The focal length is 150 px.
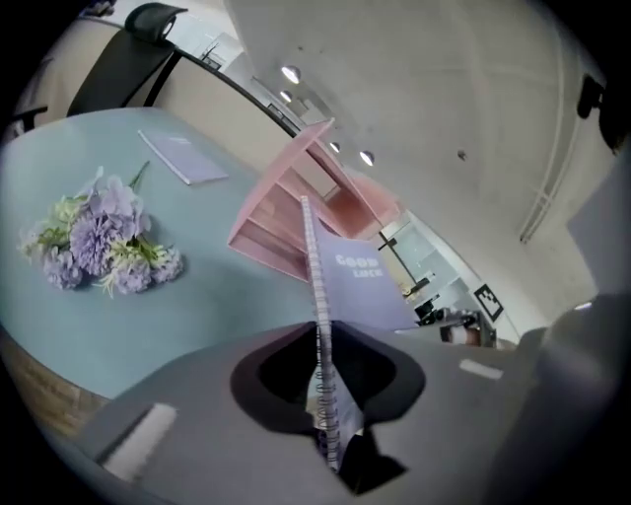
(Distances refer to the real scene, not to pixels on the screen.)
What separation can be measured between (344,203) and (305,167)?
38.6cm

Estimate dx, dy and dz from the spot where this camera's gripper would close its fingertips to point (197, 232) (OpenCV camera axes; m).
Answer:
(-0.223, -0.083, 0.110)

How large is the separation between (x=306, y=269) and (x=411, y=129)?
4247mm

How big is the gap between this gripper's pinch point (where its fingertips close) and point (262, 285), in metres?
0.197

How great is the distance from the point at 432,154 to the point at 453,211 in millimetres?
1473

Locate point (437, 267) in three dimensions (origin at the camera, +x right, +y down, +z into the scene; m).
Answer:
(3.808, 0.604, 4.000)

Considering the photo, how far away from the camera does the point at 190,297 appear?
0.153 m

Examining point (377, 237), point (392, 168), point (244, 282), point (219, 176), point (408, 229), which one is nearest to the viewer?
point (244, 282)

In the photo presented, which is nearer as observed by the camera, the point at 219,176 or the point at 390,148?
the point at 219,176

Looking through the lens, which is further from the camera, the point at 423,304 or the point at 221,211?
the point at 423,304

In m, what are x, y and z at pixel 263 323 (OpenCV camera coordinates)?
(-0.089, 0.120, 0.217)

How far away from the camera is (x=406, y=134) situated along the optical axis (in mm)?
2831

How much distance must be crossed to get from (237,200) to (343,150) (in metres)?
6.636

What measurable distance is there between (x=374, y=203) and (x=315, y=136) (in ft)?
0.901

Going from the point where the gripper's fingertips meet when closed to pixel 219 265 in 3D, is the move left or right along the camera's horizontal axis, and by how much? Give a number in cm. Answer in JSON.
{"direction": "left", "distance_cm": 17.4}

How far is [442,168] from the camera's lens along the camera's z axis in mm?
2761

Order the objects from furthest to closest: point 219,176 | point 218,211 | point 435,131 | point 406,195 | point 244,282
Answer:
point 406,195, point 435,131, point 219,176, point 218,211, point 244,282

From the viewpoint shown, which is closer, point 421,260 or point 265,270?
point 265,270

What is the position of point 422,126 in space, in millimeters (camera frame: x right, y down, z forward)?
(2263, -2675, 2271)

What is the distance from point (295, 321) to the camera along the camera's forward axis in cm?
27.0

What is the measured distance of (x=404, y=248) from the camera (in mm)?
4840

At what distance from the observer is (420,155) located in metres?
3.036

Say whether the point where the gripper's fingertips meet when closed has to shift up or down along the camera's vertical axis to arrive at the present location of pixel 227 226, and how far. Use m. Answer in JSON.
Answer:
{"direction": "up", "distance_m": 0.103}

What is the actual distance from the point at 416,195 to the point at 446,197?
768 mm

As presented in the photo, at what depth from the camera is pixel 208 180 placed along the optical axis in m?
0.324

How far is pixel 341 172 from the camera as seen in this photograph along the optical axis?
0.221 m

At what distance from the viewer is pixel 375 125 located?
11.112 ft
